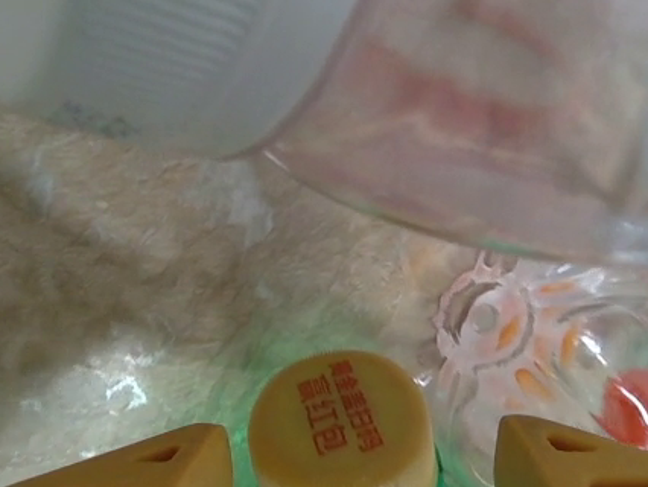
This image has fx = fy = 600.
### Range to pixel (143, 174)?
9.2 centimeters

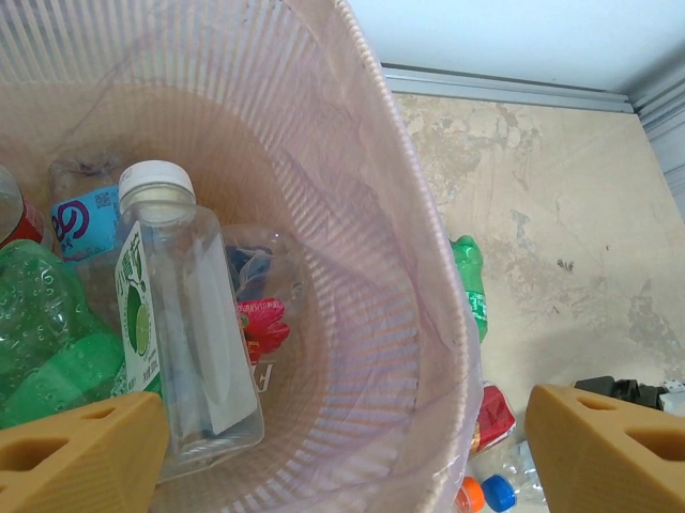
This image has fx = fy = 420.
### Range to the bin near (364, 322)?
18.6 centimeters

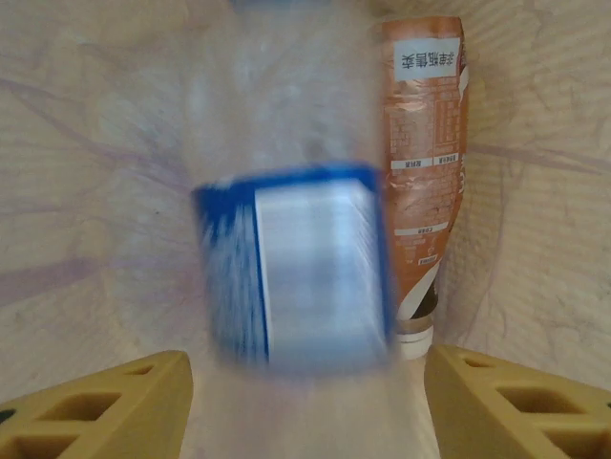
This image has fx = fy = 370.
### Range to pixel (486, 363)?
7.9 centimeters

